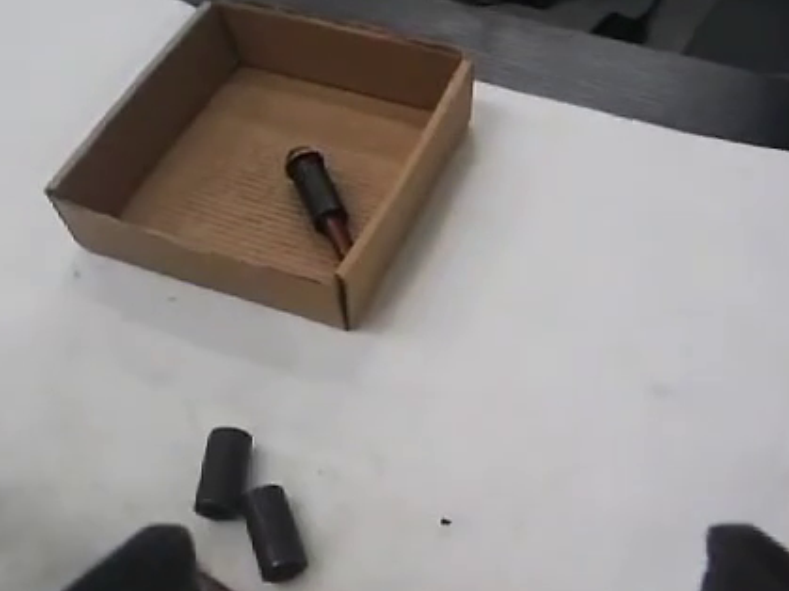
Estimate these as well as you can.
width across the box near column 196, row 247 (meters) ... 0.16
